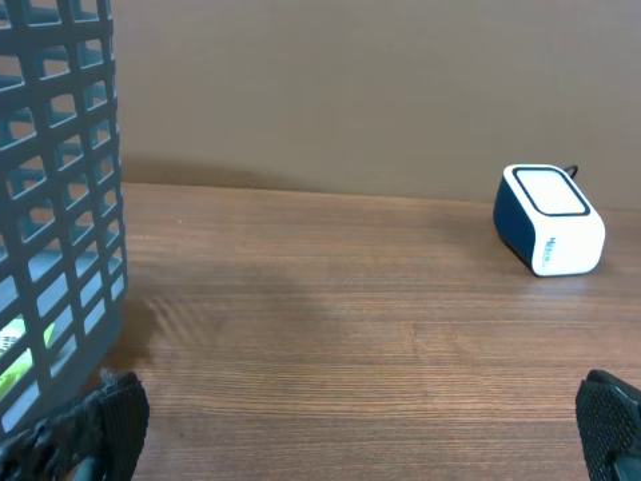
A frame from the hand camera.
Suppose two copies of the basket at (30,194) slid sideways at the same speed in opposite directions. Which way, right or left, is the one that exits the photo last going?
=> right
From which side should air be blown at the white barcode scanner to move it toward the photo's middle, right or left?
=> right
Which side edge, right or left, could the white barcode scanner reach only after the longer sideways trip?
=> left
